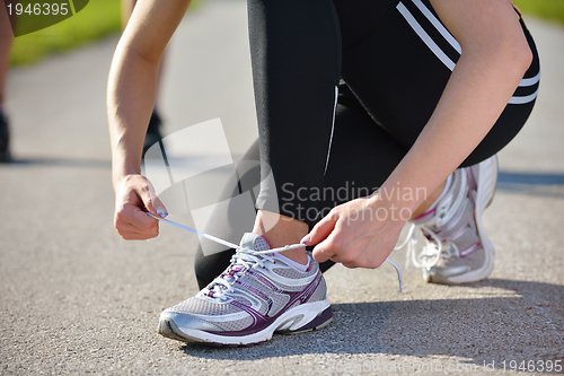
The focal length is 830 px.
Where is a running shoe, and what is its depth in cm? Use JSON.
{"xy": [250, 302], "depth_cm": 119.5}
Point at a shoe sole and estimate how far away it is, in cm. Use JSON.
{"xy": [280, 325], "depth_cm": 122.0}
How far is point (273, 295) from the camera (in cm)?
120.7
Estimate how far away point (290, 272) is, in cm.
121.2
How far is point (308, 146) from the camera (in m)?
1.170
